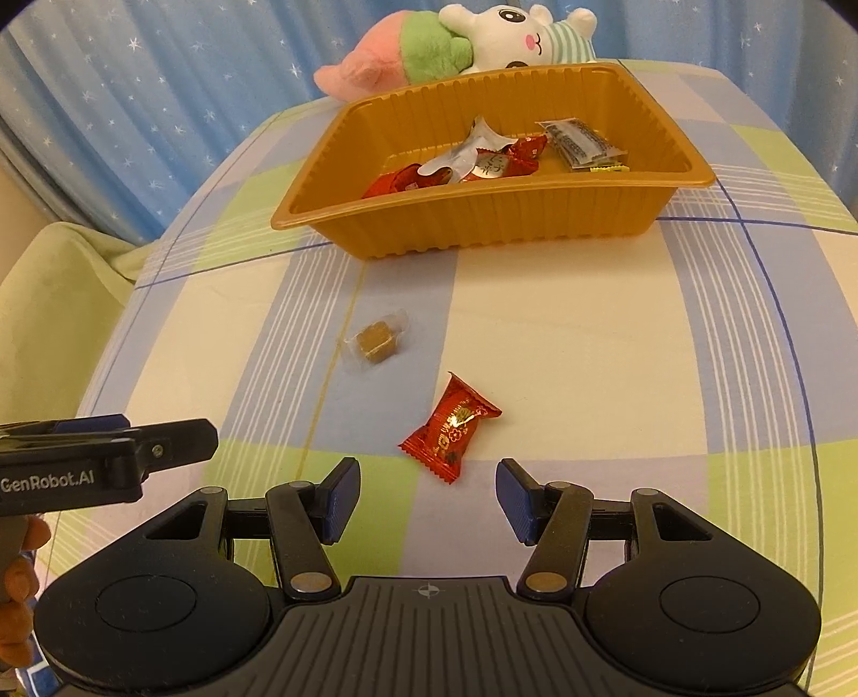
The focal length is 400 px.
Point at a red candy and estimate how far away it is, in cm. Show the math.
Position in the image: (439, 444)
Edge pixels: (425, 465), (477, 393)
Apparent span = √((477 − 425)² + (465 − 393)²) = 89 px
True span ≈ 4.4 cm
Depth = focal length × true span / apparent span = 400 × 4.4 / 89 = 19.8 cm
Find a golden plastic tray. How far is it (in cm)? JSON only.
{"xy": [389, 132], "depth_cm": 34.8}
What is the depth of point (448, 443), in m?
0.19
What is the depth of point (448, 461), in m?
0.19
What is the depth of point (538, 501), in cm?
9.7
